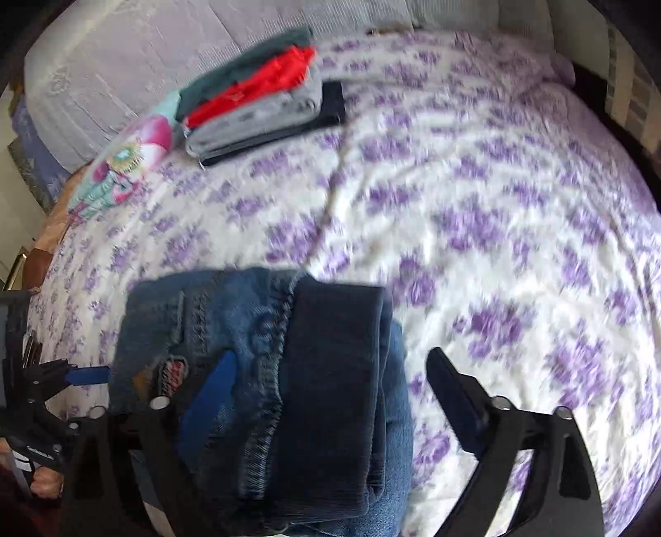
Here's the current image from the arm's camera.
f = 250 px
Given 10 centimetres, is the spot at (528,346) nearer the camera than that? Nope
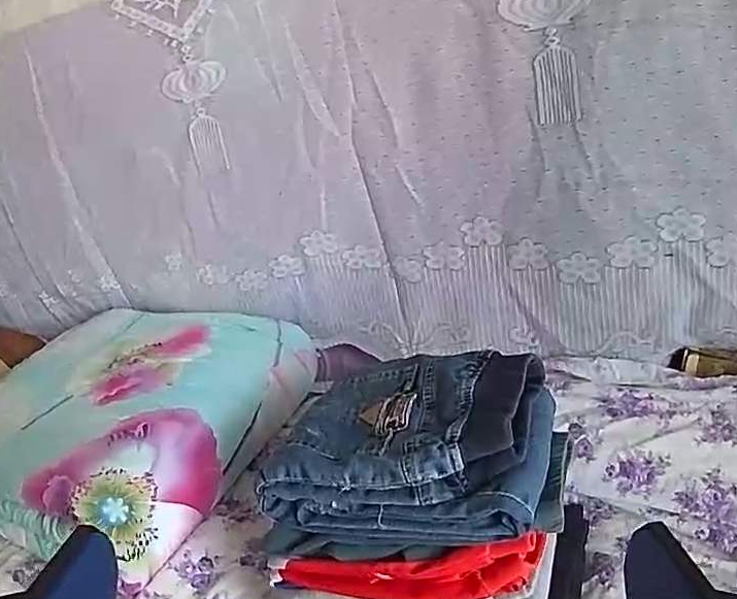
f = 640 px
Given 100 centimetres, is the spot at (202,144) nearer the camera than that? Yep
